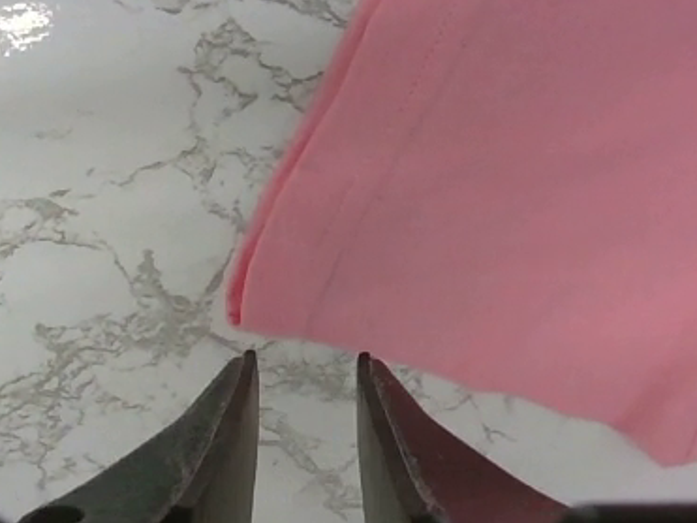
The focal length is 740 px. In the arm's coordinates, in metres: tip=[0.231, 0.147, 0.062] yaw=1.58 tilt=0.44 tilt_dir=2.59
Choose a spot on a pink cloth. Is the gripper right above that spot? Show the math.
Pink cloth: at (600, 175)
Where the gripper would land: (256, 261)
Error right in the image ≈ 0.097 m
Error up in the image ≈ 0.016 m
Image right, in the arm's axes = (cos(yaw), sin(yaw)) = (cos(1.58), sin(1.58)) = (-0.009, 1.000)
Image up, in the arm's axes = (-sin(yaw), cos(yaw)) = (-1.000, -0.009)
Move = error right × image right + error up × image up = 0.097 × (-0.009, 1.000) + 0.016 × (-1.000, -0.009) = (-0.017, 0.097) m
Goal = tip + move = (0.231, 0.147) + (-0.017, 0.097) = (0.214, 0.244) m
Length of the move = √((-0.017)² + 0.097²) = 0.098 m
Lined up (within 0.02 m)? 0.098 ≥ 0.02, so no
